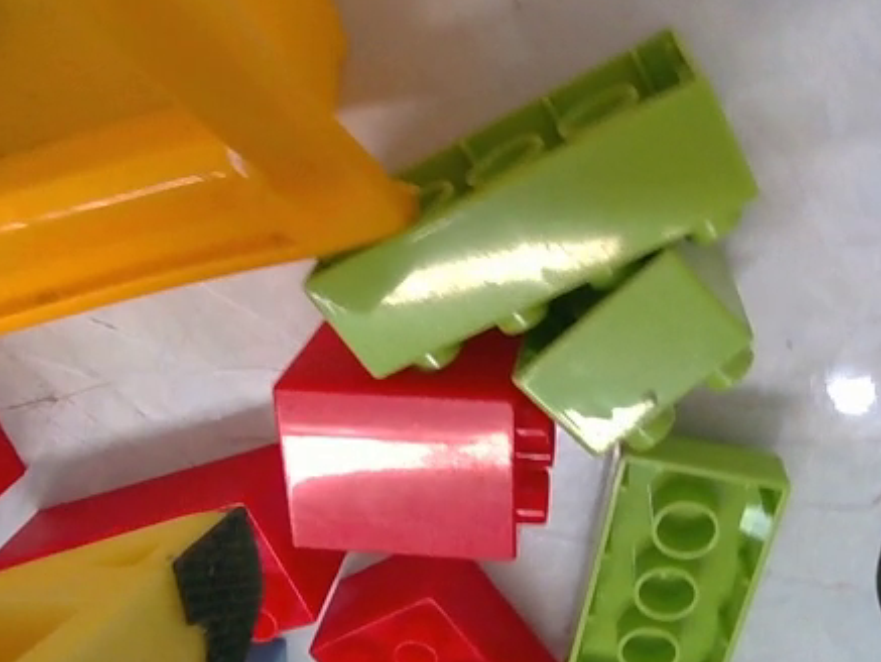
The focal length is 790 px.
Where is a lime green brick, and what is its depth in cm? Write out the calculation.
Location: (696, 507)
Opposite edges: (596, 559), (751, 598)
Size in pixels = √((751 - 596)² + (598 - 559)²) = 160 px
Physical size ≈ 3.1 cm
Distance = focal length · physical size / size in pixels = 790 · 3.1 / 160 = 15.3 cm
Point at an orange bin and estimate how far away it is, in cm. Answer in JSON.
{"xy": [132, 134], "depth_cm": 10.0}
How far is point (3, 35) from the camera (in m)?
0.133
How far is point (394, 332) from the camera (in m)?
0.117
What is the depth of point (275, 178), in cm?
9.6
